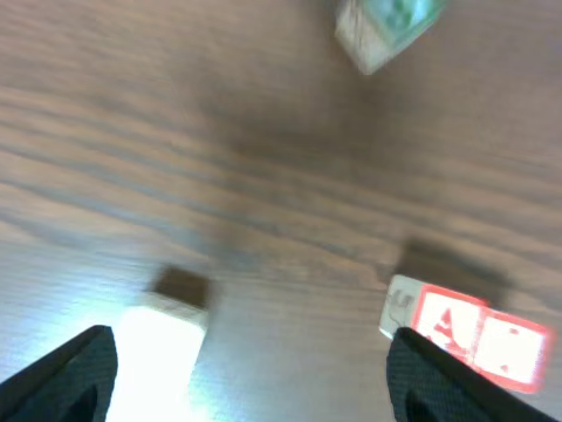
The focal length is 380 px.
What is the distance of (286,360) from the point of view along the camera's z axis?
187mm

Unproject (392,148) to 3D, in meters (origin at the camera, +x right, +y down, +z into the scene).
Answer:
(0.056, -0.032, 0.198)

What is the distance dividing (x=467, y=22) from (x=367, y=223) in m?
0.118

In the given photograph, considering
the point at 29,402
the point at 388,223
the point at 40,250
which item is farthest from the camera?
the point at 388,223

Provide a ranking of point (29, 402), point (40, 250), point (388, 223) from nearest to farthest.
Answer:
point (29, 402)
point (40, 250)
point (388, 223)

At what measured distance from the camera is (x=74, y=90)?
0.173 metres

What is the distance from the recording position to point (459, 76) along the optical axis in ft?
0.673

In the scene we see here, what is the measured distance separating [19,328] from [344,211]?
16.5 centimetres

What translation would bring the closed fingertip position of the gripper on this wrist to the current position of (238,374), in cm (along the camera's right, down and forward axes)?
(-1.2, 4.6, 8.9)

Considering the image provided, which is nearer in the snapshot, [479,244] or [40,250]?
[40,250]

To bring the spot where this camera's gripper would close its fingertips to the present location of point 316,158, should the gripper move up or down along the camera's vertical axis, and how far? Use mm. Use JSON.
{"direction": "up", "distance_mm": 60}

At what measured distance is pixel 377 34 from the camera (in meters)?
0.172

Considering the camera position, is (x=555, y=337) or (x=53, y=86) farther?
(x=555, y=337)

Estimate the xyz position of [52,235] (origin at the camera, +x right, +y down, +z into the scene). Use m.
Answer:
(-0.108, 0.011, 0.170)

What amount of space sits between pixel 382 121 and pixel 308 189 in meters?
0.052

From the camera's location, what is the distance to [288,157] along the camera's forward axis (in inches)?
7.46

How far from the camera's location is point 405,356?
0.088m

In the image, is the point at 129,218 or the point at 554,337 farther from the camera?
the point at 554,337

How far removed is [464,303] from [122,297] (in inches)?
6.06

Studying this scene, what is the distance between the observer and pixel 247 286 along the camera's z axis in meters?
0.185

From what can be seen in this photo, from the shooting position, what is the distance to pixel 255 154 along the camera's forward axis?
0.613 ft

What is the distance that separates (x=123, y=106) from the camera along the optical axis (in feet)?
0.579

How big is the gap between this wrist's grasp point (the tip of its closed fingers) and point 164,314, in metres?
0.067

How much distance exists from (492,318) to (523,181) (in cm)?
8.1

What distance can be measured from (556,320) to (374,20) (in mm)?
180

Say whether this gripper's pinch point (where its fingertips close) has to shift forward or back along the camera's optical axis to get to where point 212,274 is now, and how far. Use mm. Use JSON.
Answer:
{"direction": "forward", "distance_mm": 87}

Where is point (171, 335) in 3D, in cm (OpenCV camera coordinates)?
(-4.4, 5.0, 15.0)
